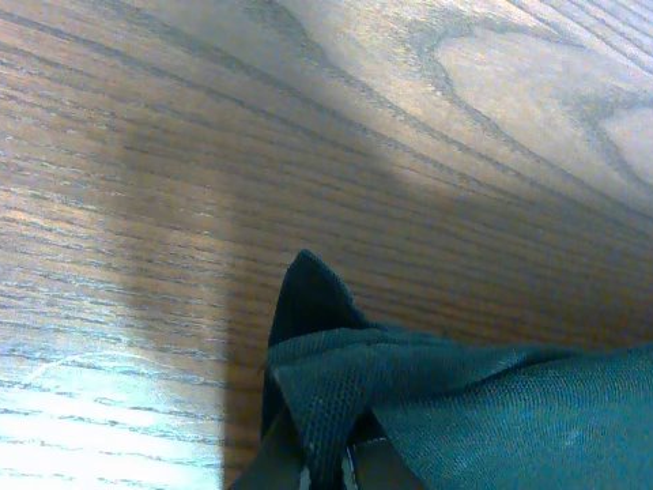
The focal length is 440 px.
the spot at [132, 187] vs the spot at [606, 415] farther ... the spot at [606, 415]
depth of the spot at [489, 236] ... 22.0 cm
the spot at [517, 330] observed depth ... 22.4 cm
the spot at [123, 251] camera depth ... 16.3 cm
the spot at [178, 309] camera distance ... 16.9 cm
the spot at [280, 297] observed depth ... 18.3 cm
